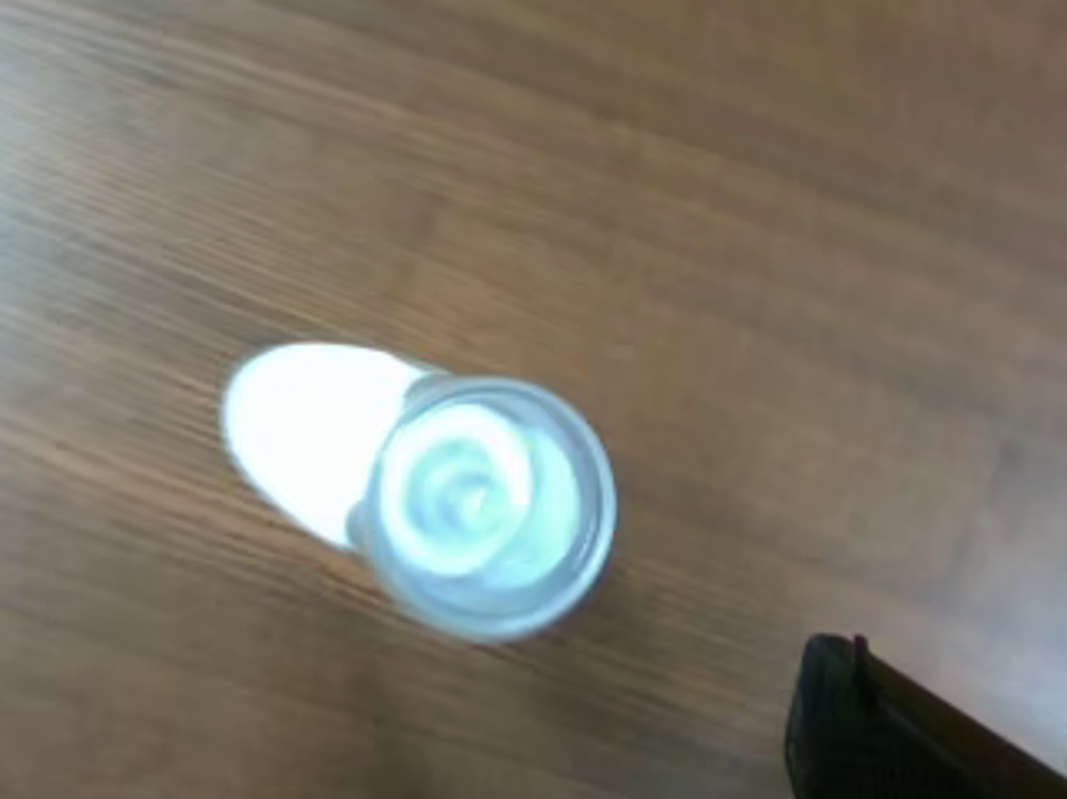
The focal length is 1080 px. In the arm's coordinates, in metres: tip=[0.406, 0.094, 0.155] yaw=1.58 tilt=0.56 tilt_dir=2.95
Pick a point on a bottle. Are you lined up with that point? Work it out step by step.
Bottle: pixel (435, 469)
Spot straight below the gripper: (285, 507)
Gap right in the picture ≈ 0.014 m
Gap up in the picture ≈ 0.016 m
Picture right, in the arm's axes = (cos(yaw), sin(yaw)) = (cos(1.58), sin(1.58)) = (-0.009, 1.000)
Picture up, in the arm's axes = (-sin(yaw), cos(yaw)) = (-1.000, -0.009)
Move = gap right * picture right + gap up * picture up = 0.014 * (-0.009, 1.000) + 0.016 * (-1.000, -0.009) = (-0.016, 0.014) m
Target = tip + move = (0.406, 0.094) + (-0.016, 0.014) = (0.390, 0.108) m
Distance to move = sqrt((-0.016)^2 + 0.014^2) = 0.021 m
Lined up (within 0.02 m)? 0.021 >= 0.02, so no
